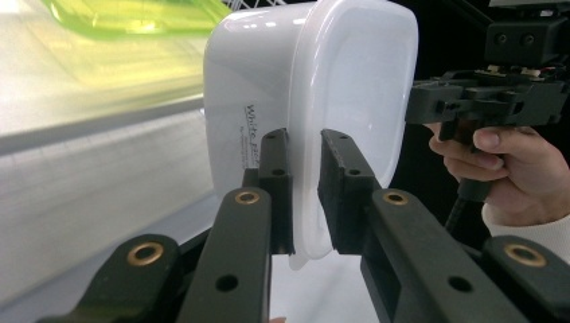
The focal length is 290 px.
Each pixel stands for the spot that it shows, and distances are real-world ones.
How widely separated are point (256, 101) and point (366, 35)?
2.55 inches

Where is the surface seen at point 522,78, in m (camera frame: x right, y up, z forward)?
(0.175, 0.061, 0.213)

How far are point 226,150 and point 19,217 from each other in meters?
0.269

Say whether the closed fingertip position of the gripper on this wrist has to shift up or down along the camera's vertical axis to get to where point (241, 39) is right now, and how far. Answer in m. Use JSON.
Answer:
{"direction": "up", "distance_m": 0.055}

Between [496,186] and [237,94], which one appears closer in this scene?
[237,94]

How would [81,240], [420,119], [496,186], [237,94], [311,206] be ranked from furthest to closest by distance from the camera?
[81,240] → [496,186] → [420,119] → [237,94] → [311,206]

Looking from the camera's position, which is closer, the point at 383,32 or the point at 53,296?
the point at 383,32

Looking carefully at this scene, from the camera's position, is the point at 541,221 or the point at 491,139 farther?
the point at 541,221

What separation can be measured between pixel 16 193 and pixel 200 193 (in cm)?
19.5

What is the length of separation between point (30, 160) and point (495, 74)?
1.538ft

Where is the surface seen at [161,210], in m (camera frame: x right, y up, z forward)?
(-0.155, -0.061, 0.367)

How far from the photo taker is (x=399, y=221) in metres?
0.068

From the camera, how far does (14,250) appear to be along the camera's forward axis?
270mm

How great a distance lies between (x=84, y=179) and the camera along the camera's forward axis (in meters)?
0.343

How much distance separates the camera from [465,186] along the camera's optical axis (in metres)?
0.264

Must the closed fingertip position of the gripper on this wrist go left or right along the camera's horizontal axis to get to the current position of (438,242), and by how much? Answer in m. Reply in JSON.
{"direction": "right", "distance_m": 0.027}

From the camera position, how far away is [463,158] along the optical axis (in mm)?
245

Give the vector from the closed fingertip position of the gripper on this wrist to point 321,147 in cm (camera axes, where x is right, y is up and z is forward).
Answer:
(0.9, 0.1, 0.5)

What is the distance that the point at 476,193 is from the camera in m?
0.263

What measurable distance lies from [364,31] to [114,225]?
0.325 meters

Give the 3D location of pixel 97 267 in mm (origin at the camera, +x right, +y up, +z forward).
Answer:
(-199, -111, 306)

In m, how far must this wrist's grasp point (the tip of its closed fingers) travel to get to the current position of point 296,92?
0.022

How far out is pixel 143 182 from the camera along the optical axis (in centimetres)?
37.8

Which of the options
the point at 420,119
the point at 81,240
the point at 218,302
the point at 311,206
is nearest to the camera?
the point at 218,302

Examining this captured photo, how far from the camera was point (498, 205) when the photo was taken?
0.270 meters

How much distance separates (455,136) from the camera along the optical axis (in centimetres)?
24.8

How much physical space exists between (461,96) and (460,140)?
0.201ft
